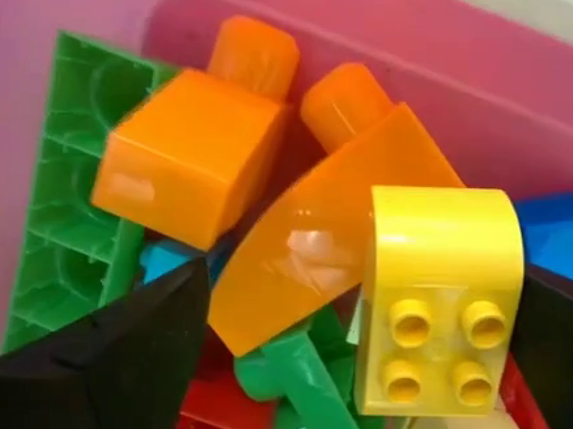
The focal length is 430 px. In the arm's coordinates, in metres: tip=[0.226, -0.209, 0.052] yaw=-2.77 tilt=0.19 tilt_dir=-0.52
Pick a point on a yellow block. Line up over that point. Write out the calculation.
Yellow block: at (440, 296)
Spot straight below the gripper: (359, 282)
Gap right in the image ≈ 0.018 m
Gap up in the image ≈ 0.004 m
Image right, in the arm's axes = (cos(yaw), sin(yaw)) = (cos(-2.77), sin(-2.77)) = (-0.932, -0.363)
Image up, in the arm's axes = (-sin(yaw), cos(yaw)) = (0.363, -0.932)
Move = gap right × image right + gap up × image up = 0.018 × (-0.932, -0.363) + 0.004 × (0.363, -0.932) = (-0.015, -0.010) m
New position = tip + move = (0.226, -0.209) + (-0.015, -0.010) = (0.211, -0.219) m
Length of the move = √((-0.015)² + (-0.010)²) = 0.018 m
Lined up already (within 0.02 m)? 0.018 < 0.02, so yes
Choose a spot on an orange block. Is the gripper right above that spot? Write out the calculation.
Orange block: at (198, 145)
Spot straight below the gripper: (359, 282)
Gap right in the image ≈ -0.040 m
Gap up in the image ≈ 0.035 m
Image right, in the arm's axes = (cos(yaw), sin(yaw)) = (cos(-2.77), sin(-2.77)) = (-0.932, -0.363)
Image up, in the arm's axes = (-sin(yaw), cos(yaw)) = (0.363, -0.932)
Move = gap right × image right + gap up × image up = -0.040 × (-0.932, -0.363) + 0.035 × (0.363, -0.932) = (0.050, -0.018) m
New position = tip + move = (0.226, -0.209) + (0.050, -0.018) = (0.276, -0.227) m
Length of the move = √(0.050² + (-0.018)²) = 0.053 m
Lined up (within 0.02 m)? 0.053 ≥ 0.02, so no
